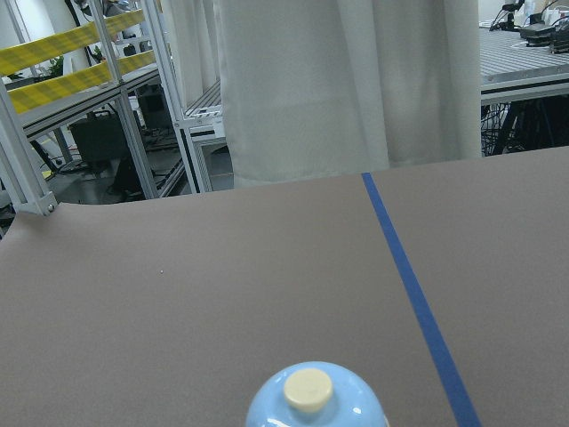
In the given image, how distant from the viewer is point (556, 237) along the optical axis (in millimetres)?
313

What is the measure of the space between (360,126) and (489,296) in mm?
780

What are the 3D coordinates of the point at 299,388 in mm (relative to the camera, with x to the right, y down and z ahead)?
(6, 71, 170)

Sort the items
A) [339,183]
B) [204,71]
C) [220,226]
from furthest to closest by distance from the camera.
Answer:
[204,71] → [339,183] → [220,226]

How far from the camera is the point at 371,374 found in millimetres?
227

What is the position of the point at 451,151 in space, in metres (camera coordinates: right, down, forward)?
(0.408, -0.156, 1.011)

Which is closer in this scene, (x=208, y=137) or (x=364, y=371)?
(x=364, y=371)

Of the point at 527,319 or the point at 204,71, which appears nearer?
the point at 527,319

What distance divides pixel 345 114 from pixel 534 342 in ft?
2.777

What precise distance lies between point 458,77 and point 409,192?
596mm

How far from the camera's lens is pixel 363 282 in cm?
30.1

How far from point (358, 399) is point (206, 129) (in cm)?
96.5

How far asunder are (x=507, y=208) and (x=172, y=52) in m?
1.064

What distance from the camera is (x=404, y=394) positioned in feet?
0.696

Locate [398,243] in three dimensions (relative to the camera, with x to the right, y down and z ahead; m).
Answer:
(0.095, 0.023, 0.342)

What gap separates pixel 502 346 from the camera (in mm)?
230

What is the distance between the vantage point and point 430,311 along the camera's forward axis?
26.4 centimetres

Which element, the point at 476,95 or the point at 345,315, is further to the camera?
the point at 476,95

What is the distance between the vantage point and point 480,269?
0.294m

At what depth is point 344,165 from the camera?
106.7cm

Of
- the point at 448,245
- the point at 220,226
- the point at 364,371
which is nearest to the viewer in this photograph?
the point at 364,371

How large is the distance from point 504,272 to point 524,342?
0.219 ft

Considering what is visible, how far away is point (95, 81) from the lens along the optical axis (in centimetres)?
196.8
